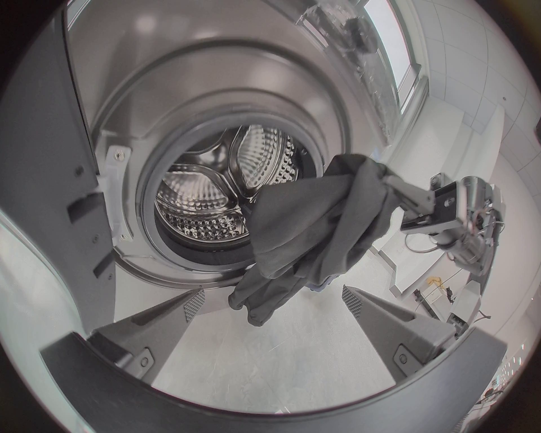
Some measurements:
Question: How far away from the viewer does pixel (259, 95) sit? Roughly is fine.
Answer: ~131 mm.

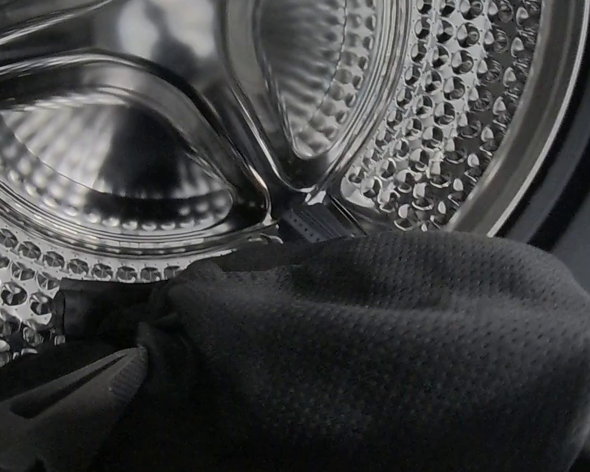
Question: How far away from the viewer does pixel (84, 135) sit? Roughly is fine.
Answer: ~203 mm.

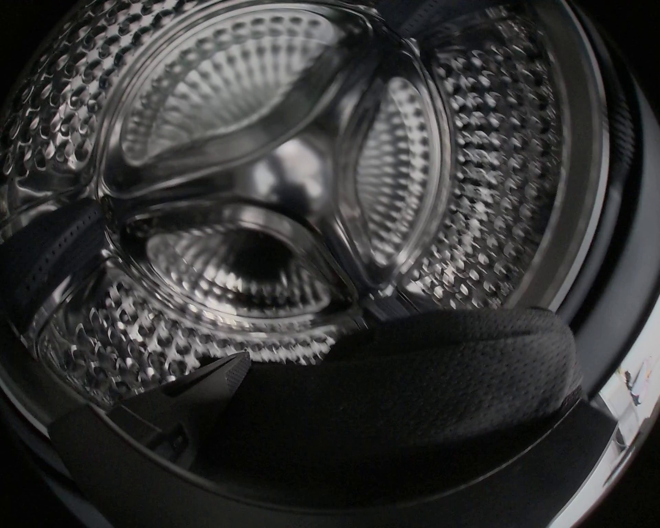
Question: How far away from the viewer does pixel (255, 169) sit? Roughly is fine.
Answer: ~164 mm.

